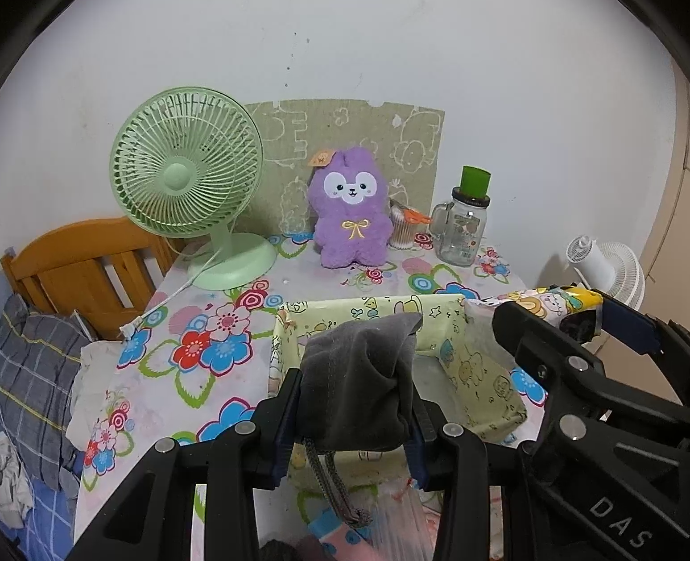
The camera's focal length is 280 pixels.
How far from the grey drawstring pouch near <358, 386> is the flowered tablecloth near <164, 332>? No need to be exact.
0.38 m
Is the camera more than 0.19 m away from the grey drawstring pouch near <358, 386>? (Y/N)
N
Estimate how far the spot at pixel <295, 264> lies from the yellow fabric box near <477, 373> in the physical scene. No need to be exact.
0.36 m
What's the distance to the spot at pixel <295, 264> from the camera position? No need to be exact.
0.49 m
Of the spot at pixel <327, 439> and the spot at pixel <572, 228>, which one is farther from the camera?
the spot at pixel <572, 228>
